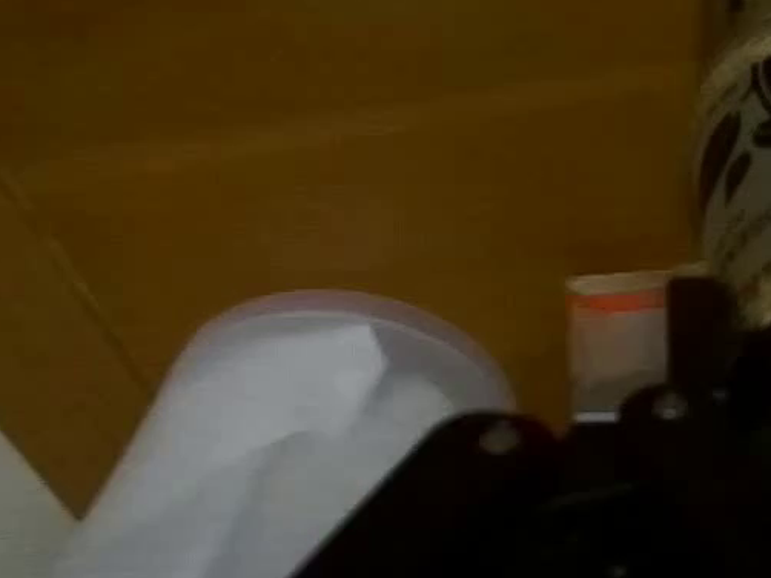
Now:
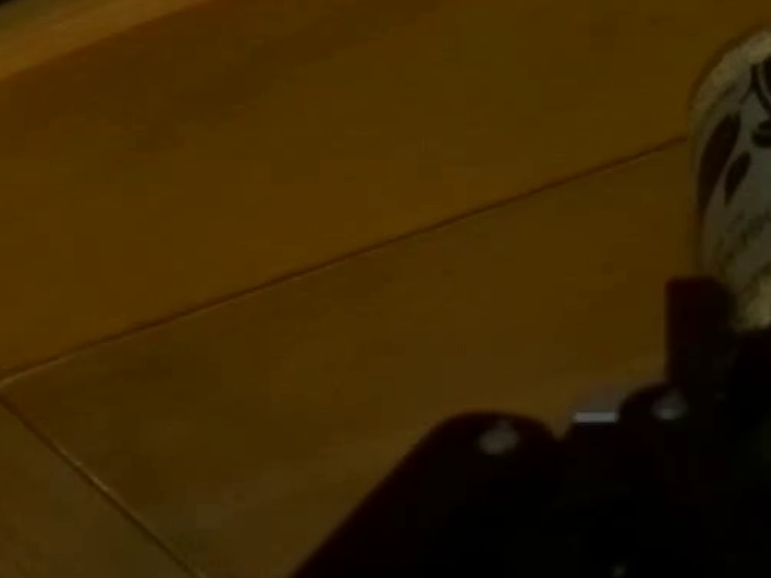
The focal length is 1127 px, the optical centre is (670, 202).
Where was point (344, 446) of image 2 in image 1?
[190, 136]
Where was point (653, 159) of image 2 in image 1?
out of view
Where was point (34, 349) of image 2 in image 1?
out of view
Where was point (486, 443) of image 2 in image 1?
on the gripper
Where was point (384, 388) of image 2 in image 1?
[230, 86]
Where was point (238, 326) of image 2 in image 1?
[114, 4]
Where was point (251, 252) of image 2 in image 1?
out of view
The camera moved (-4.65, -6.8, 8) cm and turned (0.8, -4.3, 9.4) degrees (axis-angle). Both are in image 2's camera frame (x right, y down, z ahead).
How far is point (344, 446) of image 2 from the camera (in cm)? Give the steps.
Match in image 1: (190, 136)
Lens distortion: small
Without the rotation = (190, 136) rotated by (-0.8, 4.3, -9.4) degrees = (284, 224)
Disparity in y = 224 - 446 = -222 px
Pixels from centre = 224 - 202 = 22 px
Depth = (focal length * move down - pixels from centre * move ahead) / disparity = (1127 * (-6.8) - 22 * 8) / (-222) = (-7663.6 - 176) / (-222) = -7839.6 / (-222) = 35.3 cm
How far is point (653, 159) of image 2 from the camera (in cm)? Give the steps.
Match in image 1: out of view, so can't triangulate
Depth by eye ~ 29.5 cm
